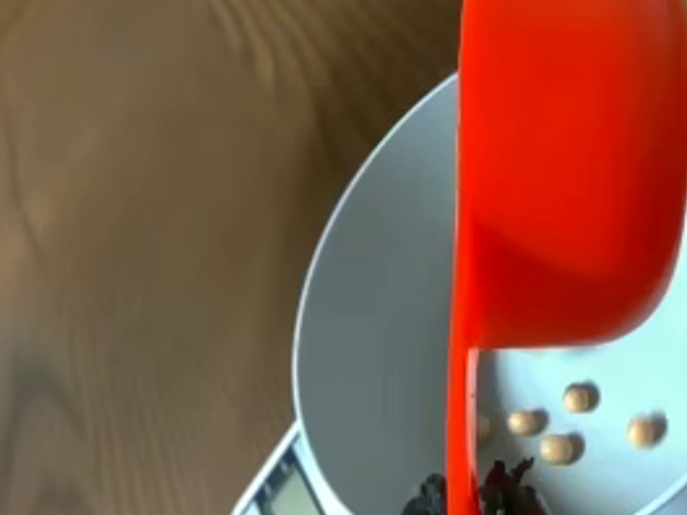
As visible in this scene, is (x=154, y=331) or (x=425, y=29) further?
(x=154, y=331)

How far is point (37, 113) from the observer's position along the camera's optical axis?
698 millimetres

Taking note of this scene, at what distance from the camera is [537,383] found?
0.19 metres

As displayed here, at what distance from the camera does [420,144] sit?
0.21 meters

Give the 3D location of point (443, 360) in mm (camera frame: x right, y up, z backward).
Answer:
(26, -26, -216)

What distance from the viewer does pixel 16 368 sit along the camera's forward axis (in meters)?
0.51

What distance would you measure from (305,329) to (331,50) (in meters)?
0.26

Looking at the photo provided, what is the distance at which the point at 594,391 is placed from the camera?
185mm

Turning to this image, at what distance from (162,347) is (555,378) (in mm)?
259

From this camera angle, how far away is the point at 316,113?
1.345 feet

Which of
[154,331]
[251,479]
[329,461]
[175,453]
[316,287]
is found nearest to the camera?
[329,461]

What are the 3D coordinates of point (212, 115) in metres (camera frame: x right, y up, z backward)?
(-0.071, 0.079, -0.485)

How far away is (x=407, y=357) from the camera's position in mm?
210

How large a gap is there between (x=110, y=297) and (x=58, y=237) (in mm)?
105

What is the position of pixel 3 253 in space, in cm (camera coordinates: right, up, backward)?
(-22.9, 0.3, -61.0)

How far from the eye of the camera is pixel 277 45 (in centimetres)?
46.9

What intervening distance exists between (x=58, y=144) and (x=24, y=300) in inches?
5.25

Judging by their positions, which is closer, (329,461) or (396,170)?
(329,461)

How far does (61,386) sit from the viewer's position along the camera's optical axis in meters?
0.47

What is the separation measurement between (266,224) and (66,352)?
0.513 ft

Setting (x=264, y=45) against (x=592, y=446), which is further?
(x=264, y=45)

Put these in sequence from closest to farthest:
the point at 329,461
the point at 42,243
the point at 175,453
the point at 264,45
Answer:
the point at 329,461 → the point at 175,453 → the point at 264,45 → the point at 42,243

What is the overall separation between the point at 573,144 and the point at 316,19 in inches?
14.66
